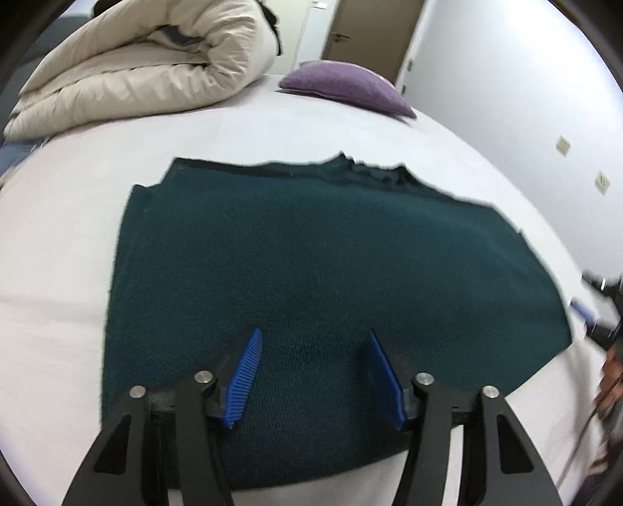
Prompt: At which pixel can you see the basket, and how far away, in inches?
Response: basket not found

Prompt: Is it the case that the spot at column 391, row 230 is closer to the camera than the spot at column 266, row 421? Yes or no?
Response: no

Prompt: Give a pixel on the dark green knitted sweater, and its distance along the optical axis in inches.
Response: column 311, row 280, 5.6 in

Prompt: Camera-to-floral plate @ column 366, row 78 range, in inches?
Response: not in view

